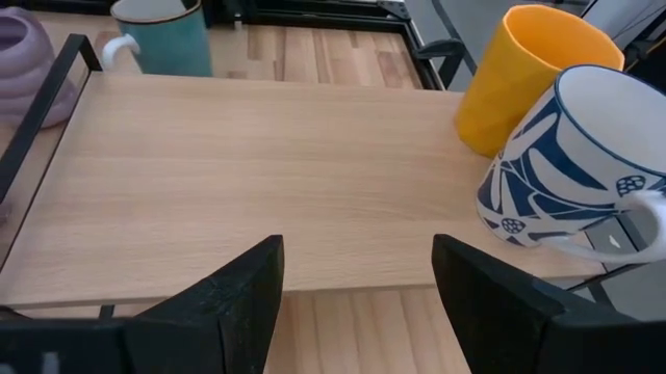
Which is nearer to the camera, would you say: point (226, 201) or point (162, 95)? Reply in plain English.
I'd say point (226, 201).
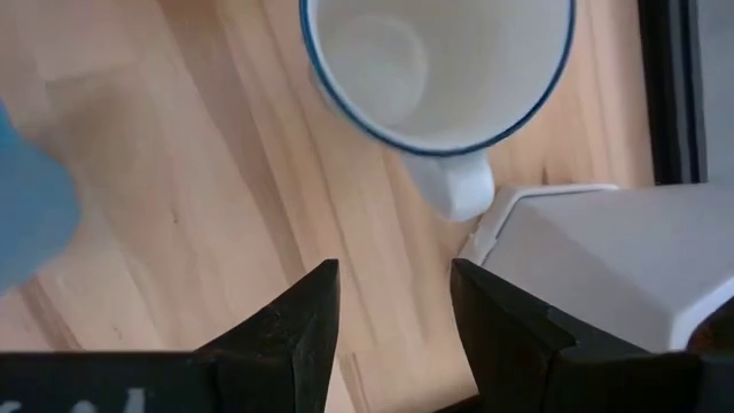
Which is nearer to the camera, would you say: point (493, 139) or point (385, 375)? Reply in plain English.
I'd say point (493, 139).
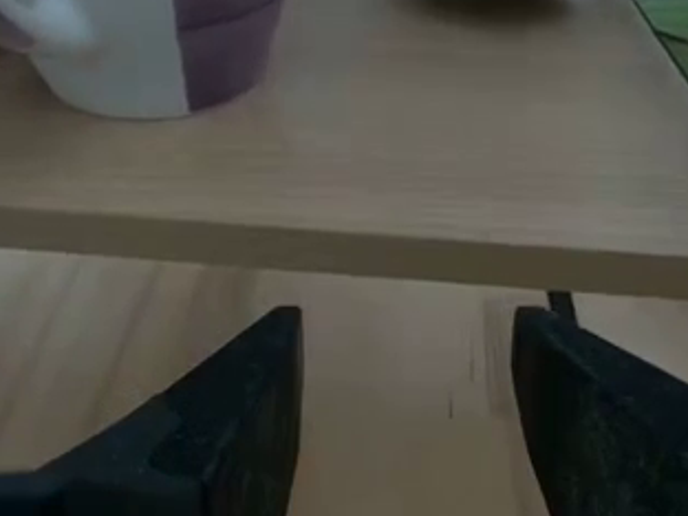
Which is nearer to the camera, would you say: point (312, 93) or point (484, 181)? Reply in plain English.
I'd say point (484, 181).
